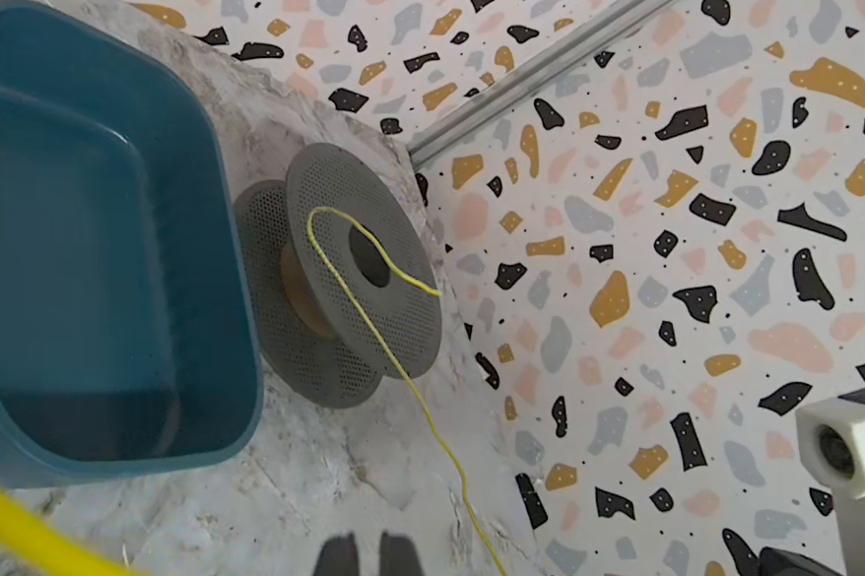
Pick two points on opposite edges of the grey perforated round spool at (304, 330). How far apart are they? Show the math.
Real span ≈ 18.1 cm
Opposite edges: (238, 198), (342, 406)
Span in pixels = √((342 - 238)² + (406 - 198)²) = 233 px
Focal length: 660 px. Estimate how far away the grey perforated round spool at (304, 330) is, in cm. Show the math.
Depth = focal length × real span / span in pixels = 660 × 18.1 / 233 = 51.3 cm
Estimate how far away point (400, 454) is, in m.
0.575
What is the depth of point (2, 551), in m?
0.300
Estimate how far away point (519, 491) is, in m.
0.722
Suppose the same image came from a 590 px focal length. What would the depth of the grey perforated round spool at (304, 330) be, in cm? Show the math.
Depth = focal length × real span / span in pixels = 590 × 18.1 / 233 = 45.8 cm
